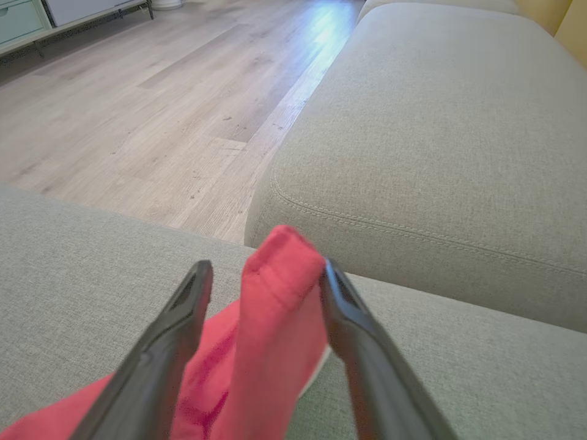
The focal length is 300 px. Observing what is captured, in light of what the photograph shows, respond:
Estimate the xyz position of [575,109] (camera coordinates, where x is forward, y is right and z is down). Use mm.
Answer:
(508, 437, -171)

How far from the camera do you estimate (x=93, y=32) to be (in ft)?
6.972

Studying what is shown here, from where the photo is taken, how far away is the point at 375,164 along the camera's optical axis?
387mm

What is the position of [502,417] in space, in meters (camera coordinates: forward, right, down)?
(0.171, 0.119, 0.113)

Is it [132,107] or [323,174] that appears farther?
[132,107]

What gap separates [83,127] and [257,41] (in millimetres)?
1260

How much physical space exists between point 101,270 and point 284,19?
8.588 feet

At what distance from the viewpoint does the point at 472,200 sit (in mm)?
353

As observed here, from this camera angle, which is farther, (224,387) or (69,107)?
(69,107)

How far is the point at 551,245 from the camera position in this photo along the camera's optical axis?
0.325 m

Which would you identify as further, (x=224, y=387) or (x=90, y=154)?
(x=90, y=154)

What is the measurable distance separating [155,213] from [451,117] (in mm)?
714

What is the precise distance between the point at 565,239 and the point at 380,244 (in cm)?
18.1

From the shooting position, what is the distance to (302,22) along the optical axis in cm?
227.3

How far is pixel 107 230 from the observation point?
27.5cm

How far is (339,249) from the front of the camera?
361mm

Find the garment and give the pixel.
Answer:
(272, 330)

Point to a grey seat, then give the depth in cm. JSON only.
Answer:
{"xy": [450, 123], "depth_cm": 44.5}

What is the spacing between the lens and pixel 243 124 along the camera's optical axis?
1.185 metres
